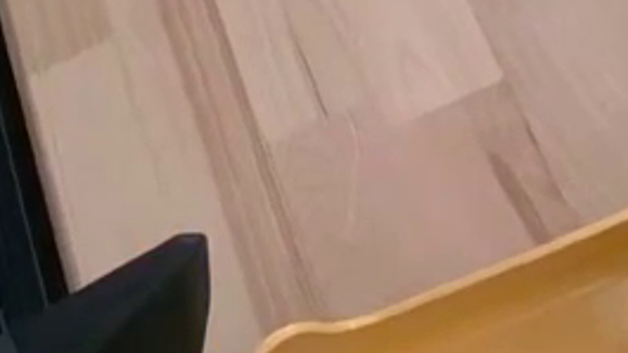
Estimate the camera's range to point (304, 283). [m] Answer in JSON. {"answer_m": 0.289}
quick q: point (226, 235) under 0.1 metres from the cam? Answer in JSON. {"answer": false}
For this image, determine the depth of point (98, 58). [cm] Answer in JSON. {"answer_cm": 33.4}
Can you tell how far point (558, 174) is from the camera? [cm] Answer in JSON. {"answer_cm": 27.0}
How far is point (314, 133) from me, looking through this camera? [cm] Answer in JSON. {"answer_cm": 29.9}
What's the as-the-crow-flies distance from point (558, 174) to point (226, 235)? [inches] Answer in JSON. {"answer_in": 5.0}
